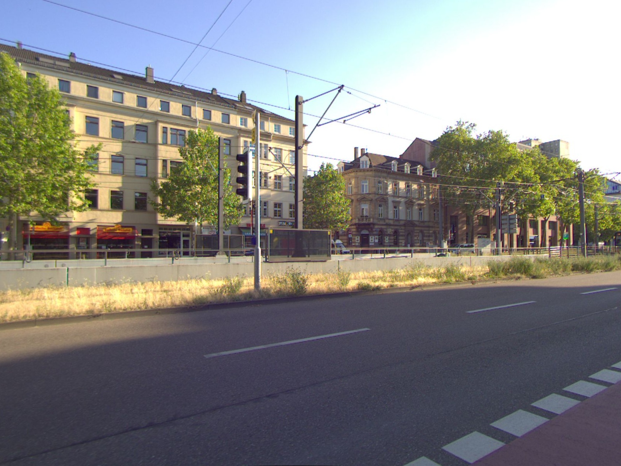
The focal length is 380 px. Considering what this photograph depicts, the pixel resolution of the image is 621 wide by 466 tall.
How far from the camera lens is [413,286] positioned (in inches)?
473

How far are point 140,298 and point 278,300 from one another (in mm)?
3053

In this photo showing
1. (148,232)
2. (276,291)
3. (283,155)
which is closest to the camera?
(276,291)

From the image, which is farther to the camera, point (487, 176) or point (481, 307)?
point (487, 176)

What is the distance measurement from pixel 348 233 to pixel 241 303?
167ft

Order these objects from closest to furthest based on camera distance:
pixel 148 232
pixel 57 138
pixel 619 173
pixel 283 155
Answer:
1. pixel 57 138
2. pixel 619 173
3. pixel 148 232
4. pixel 283 155

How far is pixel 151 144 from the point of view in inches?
1553

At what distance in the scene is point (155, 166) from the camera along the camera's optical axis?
39104 mm

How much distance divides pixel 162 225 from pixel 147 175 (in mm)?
5144

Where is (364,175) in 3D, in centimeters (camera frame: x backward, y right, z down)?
(-6117, 857, -879)

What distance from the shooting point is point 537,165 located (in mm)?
72105

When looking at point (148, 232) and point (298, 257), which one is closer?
point (298, 257)

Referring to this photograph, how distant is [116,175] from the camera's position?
37.5 m

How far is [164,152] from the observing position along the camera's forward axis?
3962 centimetres

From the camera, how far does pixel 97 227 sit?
1439 inches

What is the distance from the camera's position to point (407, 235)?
66.6 metres

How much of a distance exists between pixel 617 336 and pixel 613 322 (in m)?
1.30

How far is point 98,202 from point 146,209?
4510mm

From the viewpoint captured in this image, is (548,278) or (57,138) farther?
(57,138)

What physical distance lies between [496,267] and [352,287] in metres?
8.36

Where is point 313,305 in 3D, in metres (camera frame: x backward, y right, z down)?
(-8.58, 0.05, 1.56)

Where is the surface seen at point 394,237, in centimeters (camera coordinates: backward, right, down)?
(-6436, 1406, 69)

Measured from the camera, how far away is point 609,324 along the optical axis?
285 inches
